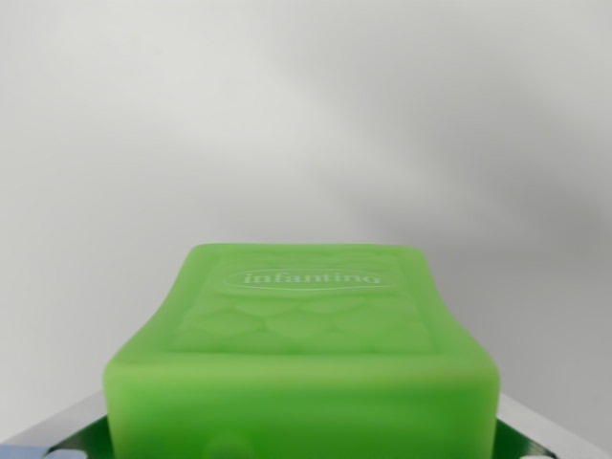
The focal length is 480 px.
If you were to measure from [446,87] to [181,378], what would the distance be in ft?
0.612

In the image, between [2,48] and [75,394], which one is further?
[75,394]

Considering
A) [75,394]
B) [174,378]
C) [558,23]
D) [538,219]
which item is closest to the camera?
[174,378]

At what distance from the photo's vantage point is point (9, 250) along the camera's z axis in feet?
0.781

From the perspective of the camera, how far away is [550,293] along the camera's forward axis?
243mm

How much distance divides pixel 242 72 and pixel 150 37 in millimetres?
42

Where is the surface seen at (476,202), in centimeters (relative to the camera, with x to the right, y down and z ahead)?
(7.8, -1.4, 23.1)

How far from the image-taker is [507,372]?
25.5cm

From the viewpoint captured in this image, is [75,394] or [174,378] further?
[75,394]

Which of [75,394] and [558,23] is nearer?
[558,23]

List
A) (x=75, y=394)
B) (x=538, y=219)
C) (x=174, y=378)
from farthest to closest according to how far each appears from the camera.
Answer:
(x=75, y=394) > (x=538, y=219) > (x=174, y=378)

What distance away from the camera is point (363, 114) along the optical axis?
220 millimetres

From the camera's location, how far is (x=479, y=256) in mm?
238

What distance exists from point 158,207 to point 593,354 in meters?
0.232

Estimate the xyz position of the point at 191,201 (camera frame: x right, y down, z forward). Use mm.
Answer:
(-58, -14, 231)

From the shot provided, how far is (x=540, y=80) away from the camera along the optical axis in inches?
8.50

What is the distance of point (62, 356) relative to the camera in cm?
25.3

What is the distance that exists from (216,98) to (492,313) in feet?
0.560

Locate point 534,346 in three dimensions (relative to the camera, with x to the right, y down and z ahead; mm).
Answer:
(114, 60, 251)

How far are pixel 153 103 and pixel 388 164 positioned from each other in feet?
0.363

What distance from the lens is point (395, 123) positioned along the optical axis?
22.1 cm

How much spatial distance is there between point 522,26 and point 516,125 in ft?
0.138

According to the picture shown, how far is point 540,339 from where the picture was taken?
0.250m
